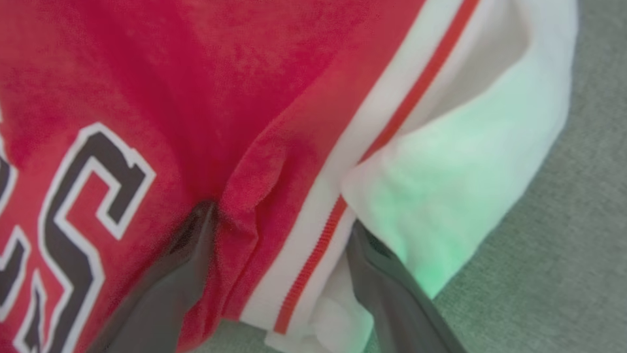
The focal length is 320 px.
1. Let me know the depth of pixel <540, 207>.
10.2 cm
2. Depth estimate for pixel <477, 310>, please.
10.2 cm
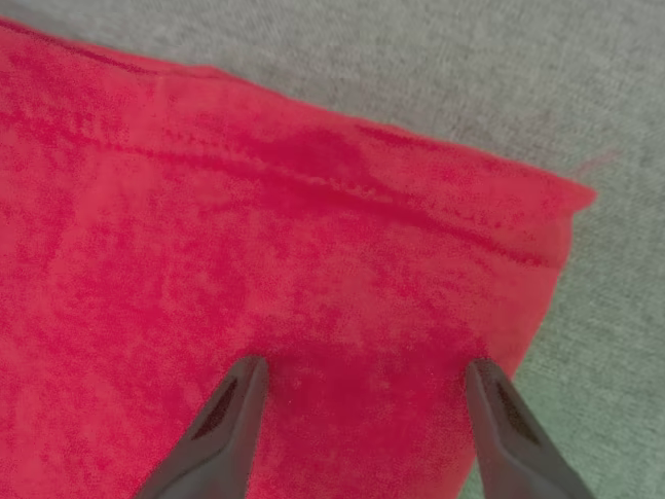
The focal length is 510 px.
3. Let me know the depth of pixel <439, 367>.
11.3 cm
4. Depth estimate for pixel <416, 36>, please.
13.9 cm
